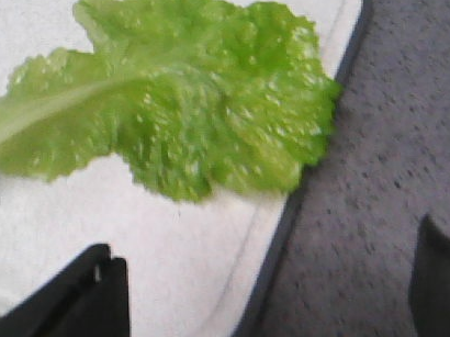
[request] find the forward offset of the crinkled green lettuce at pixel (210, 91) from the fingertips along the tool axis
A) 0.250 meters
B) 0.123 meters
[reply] B
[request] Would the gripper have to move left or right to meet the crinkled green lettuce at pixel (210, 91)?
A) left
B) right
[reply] A
